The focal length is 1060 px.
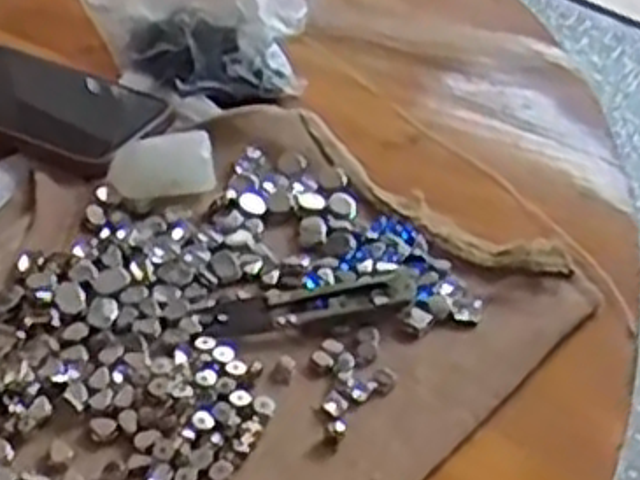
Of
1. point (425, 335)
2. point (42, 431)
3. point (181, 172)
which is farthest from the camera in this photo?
point (181, 172)

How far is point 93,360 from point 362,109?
22.6 centimetres

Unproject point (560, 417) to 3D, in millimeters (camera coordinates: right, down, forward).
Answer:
(104, 77, 460)

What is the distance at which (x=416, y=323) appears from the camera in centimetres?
49.2

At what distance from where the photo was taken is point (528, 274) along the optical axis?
50.9 cm

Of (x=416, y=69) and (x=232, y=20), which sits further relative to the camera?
(x=416, y=69)

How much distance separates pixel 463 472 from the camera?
44.1 centimetres

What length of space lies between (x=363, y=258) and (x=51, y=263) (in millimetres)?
151

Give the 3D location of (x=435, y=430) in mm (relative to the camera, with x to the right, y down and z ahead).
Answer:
(49, 81, 449)

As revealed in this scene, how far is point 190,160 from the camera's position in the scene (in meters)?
0.541

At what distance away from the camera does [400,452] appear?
17.40 inches

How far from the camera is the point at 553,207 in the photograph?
0.555 meters

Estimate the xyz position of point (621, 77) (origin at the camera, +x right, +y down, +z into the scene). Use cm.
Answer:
(50.1, -26.9, 176.7)

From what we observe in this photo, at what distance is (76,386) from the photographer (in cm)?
46.0

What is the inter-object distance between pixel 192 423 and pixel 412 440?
9.4 cm

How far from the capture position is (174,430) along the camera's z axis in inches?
17.50

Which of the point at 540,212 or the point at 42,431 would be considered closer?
the point at 42,431

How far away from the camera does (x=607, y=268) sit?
52.5cm

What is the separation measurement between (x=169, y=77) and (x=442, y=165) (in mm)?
166

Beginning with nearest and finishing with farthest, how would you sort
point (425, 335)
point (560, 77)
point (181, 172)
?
point (425, 335)
point (181, 172)
point (560, 77)

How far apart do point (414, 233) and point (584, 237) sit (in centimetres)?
8.8

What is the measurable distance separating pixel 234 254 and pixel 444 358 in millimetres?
117

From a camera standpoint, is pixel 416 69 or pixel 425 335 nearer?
pixel 425 335
